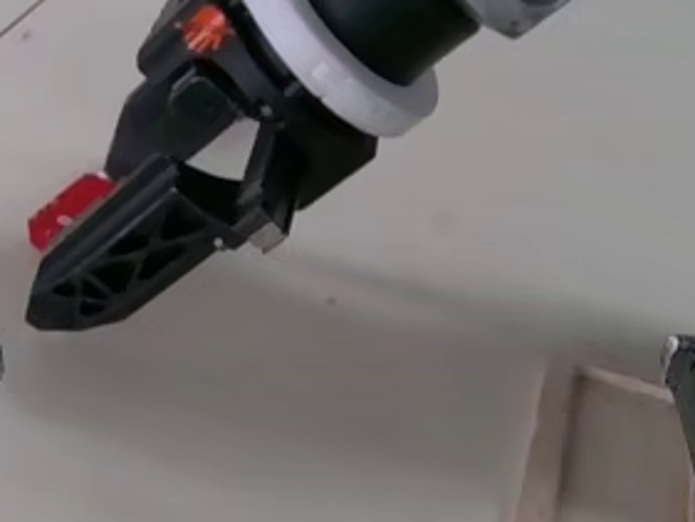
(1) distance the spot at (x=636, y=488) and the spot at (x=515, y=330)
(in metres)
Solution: 0.059
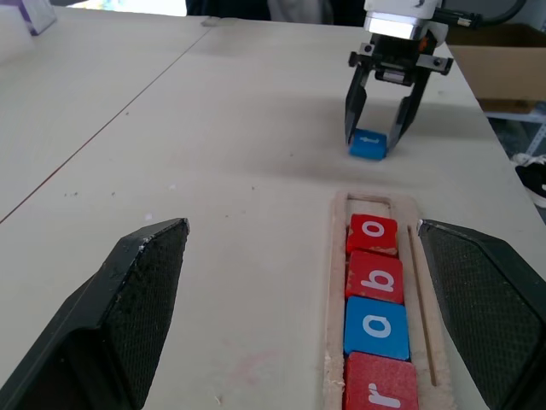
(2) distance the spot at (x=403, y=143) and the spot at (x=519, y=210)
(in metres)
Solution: 0.109
